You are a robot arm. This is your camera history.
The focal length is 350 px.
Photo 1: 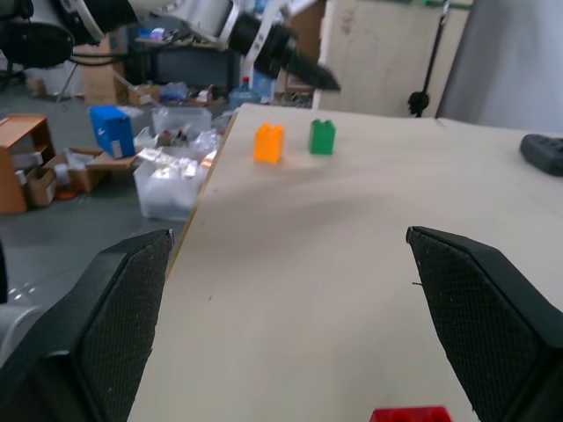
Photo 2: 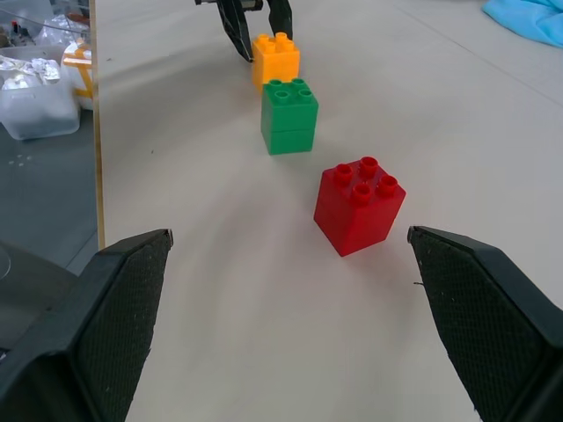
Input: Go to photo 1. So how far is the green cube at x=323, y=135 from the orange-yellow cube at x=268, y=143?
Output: As the crow flies, the green cube at x=323, y=135 to the orange-yellow cube at x=268, y=143 is 8.8 centimetres.
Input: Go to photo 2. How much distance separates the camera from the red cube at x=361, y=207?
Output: From the lens, the red cube at x=361, y=207 is about 16.9 centimetres away.
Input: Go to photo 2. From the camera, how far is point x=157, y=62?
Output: Point x=157, y=62 appears at a camera distance of 33.9 centimetres.
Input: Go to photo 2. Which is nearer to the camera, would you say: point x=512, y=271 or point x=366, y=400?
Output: From the camera's viewpoint, the closer of point x=512, y=271 and point x=366, y=400 is point x=512, y=271.
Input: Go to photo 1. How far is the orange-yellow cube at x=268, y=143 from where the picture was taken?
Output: Relative to the camera, the orange-yellow cube at x=268, y=143 sits at a depth of 43.9 centimetres.
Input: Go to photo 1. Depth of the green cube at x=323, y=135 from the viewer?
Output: Looking through the camera, the green cube at x=323, y=135 is about 48.2 centimetres away.
